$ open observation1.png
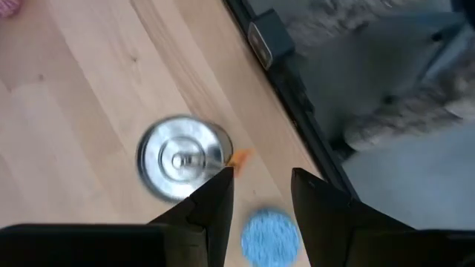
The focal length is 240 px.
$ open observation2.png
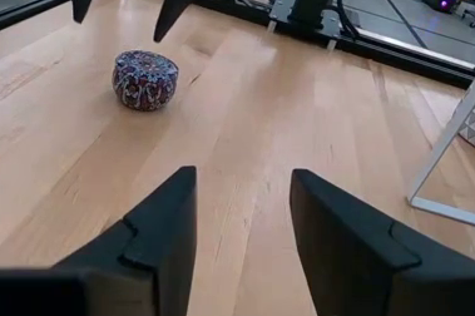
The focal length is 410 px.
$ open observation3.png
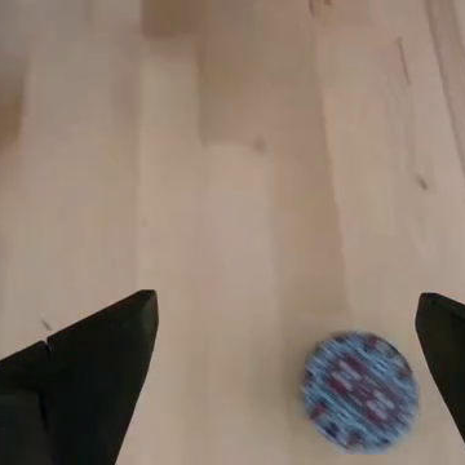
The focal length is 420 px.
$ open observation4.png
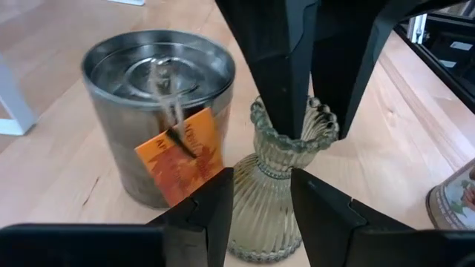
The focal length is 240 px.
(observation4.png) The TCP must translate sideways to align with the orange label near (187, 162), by 3.3 centimeters to the left.
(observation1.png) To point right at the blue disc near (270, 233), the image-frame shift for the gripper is down.
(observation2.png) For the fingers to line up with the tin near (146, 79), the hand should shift 6.8 centimeters to the left.
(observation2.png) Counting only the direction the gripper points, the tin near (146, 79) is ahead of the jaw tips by 26.3 centimeters.
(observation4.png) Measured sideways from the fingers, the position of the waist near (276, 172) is 0.8 centimeters to the right.
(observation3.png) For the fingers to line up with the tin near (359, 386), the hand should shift 5.1 centimeters to the right.
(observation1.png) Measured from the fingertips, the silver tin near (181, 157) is 11.5 centimeters away.
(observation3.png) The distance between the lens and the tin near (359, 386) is 22.6 centimeters.
